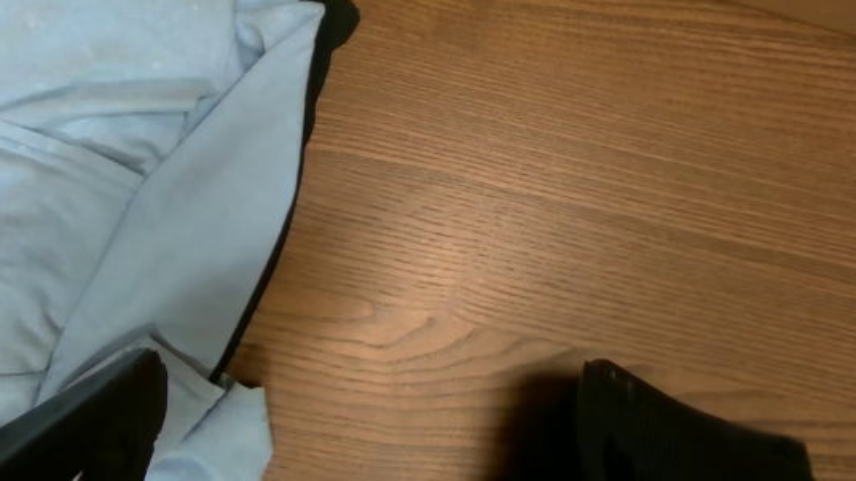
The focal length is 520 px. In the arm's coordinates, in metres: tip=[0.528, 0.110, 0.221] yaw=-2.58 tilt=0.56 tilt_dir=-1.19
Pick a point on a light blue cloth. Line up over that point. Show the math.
Light blue cloth: pixel (83, 136)
Spot straight below the gripper: (332, 283)
Gap right in the picture ≈ -0.138 m
Gap up in the picture ≈ 0.082 m
Picture right, in the arm's axes = (cos(yaw), sin(yaw)) = (cos(-2.58), sin(-2.58)) = (-0.846, -0.533)
Picture up, in the arm's axes = (-sin(yaw), cos(yaw)) = (0.533, -0.846)
Move = gap right * picture right + gap up * picture up = -0.138 * (-0.846, -0.533) + 0.082 * (0.533, -0.846) = (0.160, 0.004) m
New position = tip + move = (0.528, 0.110) + (0.160, 0.004) = (0.688, 0.114) m
Length of the move = sqrt(0.160^2 + 0.004^2) = 0.160 m
Already lined up (within 0.02 m)? 0.160 >= 0.02, so no
